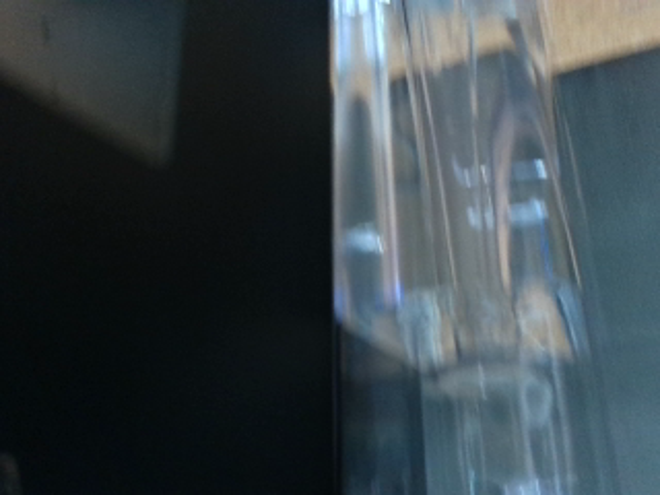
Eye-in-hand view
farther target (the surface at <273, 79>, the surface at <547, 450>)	the surface at <547, 450>
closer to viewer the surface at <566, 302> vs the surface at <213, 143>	the surface at <213, 143>
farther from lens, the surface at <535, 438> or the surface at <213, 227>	the surface at <535, 438>
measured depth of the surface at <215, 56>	17.3cm
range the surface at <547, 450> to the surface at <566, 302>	8.6cm
